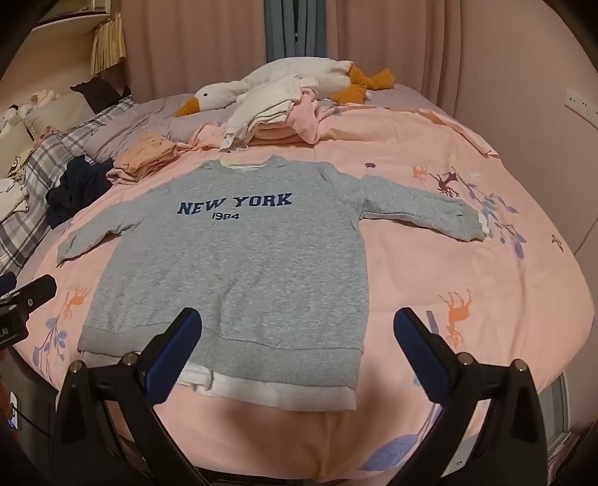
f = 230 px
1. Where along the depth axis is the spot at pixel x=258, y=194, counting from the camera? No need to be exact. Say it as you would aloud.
forty-three centimetres
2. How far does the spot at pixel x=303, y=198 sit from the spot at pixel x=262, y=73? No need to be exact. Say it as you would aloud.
seventy-six centimetres
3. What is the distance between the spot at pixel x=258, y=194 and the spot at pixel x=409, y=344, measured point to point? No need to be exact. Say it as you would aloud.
forty centimetres
